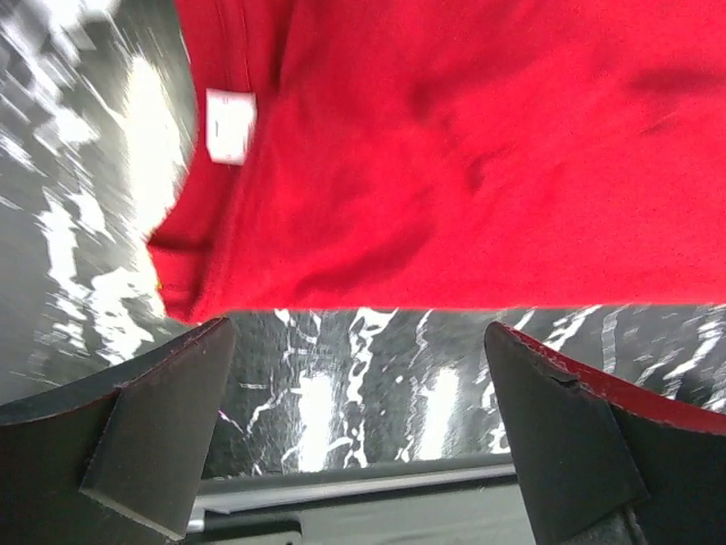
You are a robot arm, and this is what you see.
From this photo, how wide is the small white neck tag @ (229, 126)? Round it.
2cm
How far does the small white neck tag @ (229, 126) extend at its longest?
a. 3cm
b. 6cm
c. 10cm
a
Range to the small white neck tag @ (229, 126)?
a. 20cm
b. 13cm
a
